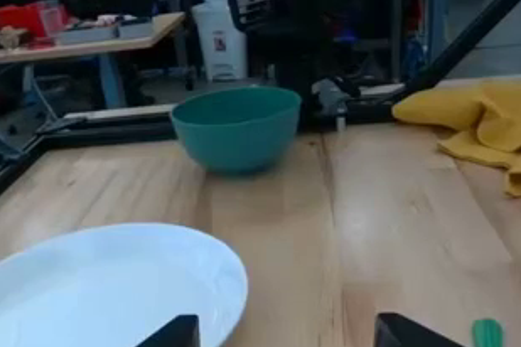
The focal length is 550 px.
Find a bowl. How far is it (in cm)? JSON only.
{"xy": [236, 125], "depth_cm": 58.0}
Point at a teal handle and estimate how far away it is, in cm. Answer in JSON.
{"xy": [484, 329], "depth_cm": 35.5}
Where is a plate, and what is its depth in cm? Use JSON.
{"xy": [46, 319], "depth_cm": 41.5}
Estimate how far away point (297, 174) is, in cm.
62.2
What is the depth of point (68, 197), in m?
0.626
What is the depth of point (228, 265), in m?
0.417
